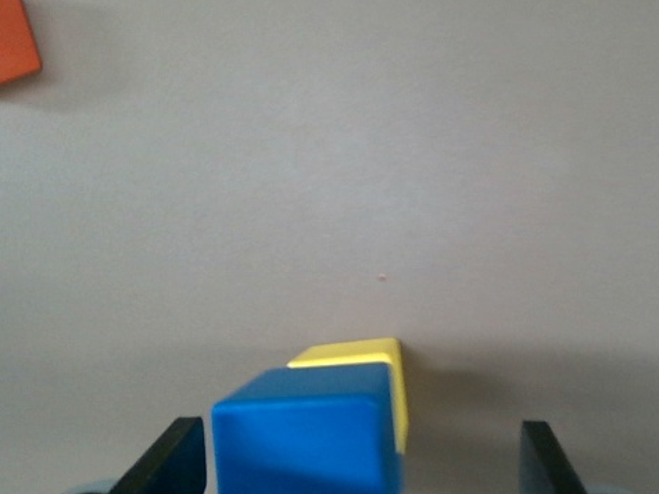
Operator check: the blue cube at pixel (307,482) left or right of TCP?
left
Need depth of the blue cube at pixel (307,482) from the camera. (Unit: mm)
151
